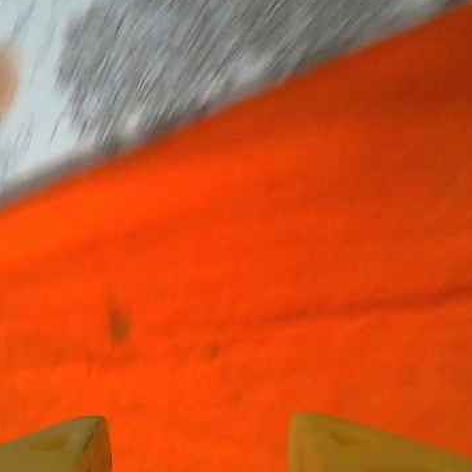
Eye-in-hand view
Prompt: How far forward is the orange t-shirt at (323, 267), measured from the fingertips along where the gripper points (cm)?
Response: approximately 8.5 cm

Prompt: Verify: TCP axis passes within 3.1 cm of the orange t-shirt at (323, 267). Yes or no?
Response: no

